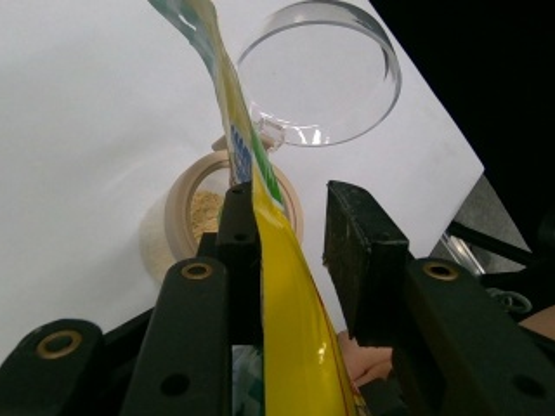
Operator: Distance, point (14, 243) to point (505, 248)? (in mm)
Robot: Approximately 1479 millimetres.
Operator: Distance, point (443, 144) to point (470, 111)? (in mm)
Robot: Approximately 714 millimetres.
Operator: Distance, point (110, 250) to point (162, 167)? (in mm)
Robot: Approximately 73 millimetres.
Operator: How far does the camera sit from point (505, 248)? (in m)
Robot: Approximately 1.348 metres.
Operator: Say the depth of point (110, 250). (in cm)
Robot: 25.3 centimetres.
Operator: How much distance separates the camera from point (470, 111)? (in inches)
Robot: Estimated at 42.0 inches.
